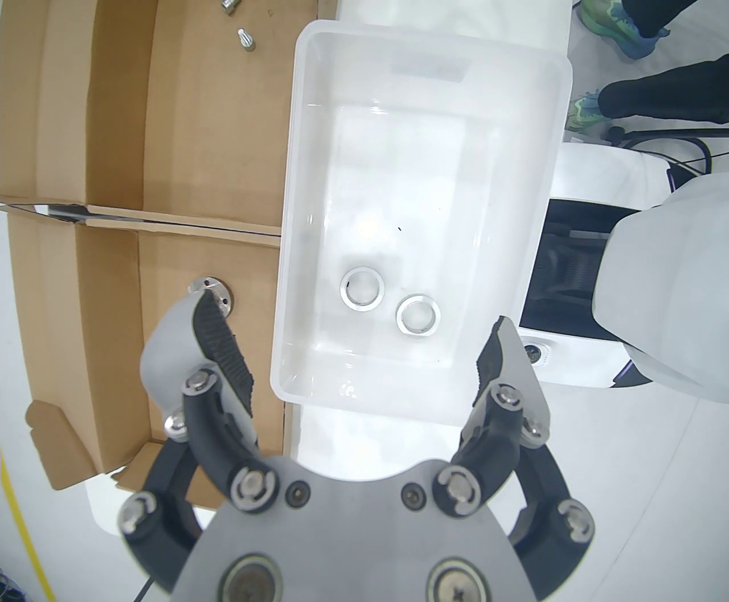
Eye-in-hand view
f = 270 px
[request] For point x=562, y=356 and point x=81, y=263, whose distance to the camera is larger?
[reply] point x=562, y=356
[request] Find the depth of point x=92, y=231. Use mm.
[reply] 272 mm
[request] Report the point-to-point distance between point x=282, y=478 and point x=81, y=263. Use mm.
[reply] 350 mm
